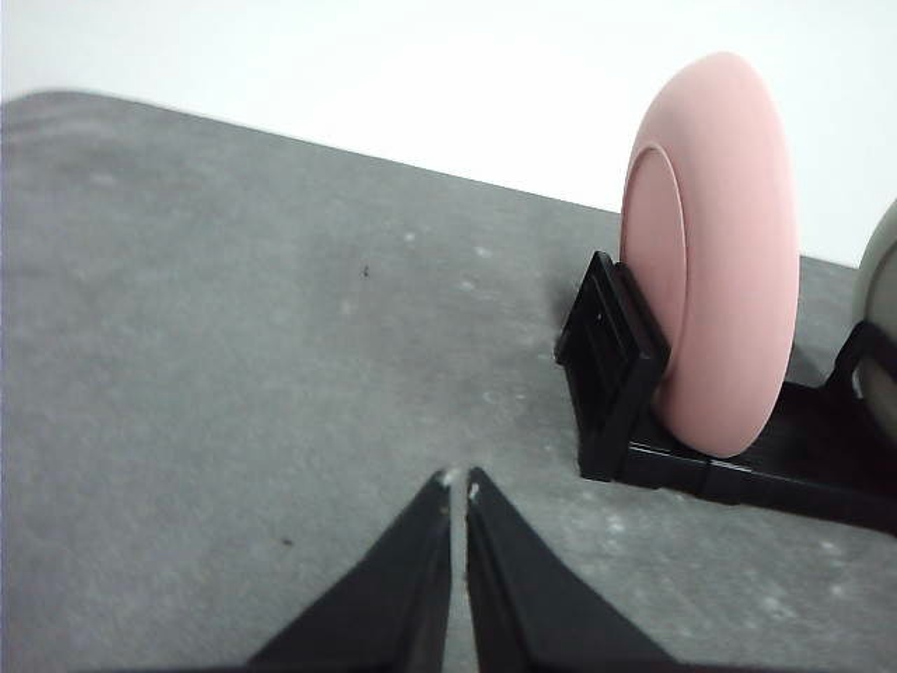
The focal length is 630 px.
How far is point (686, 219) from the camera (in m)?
0.28
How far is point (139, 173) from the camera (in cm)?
51.7
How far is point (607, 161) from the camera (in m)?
0.72
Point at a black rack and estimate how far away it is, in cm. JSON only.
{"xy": [820, 461], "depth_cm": 39.0}
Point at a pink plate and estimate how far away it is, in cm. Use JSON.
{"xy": [708, 244], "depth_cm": 25.8}
